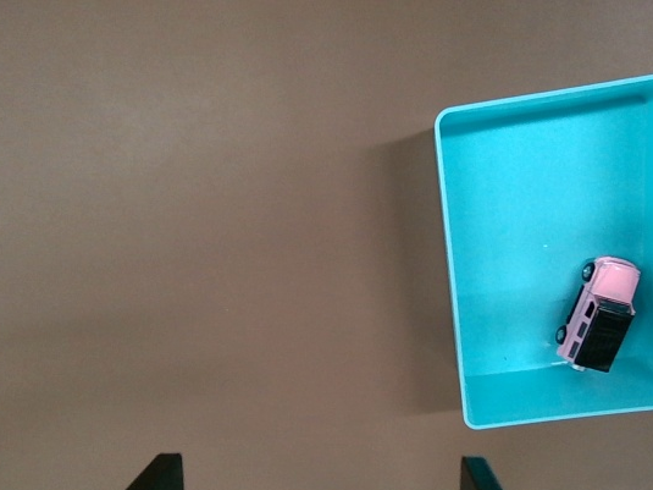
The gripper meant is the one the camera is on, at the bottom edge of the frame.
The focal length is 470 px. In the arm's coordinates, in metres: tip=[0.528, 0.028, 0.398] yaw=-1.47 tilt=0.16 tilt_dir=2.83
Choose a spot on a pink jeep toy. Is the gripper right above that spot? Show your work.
Pink jeep toy: at (598, 314)
Going straight down, the gripper lands at: (367, 255)
Error right in the image ≈ 0.247 m
Error up in the image ≈ -0.050 m
Image right, in the arm's axes = (cos(yaw), sin(yaw)) = (cos(-1.47), sin(-1.47)) = (0.101, -0.995)
Image up, in the arm's axes = (-sin(yaw), cos(yaw)) = (0.995, 0.101)
Move = error right × image right + error up × image up = 0.247 × (0.101, -0.995) + (-0.050) × (0.995, 0.101) = (-0.025, -0.251) m
New position = tip + move = (0.528, 0.028) + (-0.025, -0.251) = (0.503, -0.223) m
Distance to move = √((-0.025)² + (-0.251)²) = 0.252 m
Lined up (within 0.02 m)? 0.252 ≥ 0.02, so no
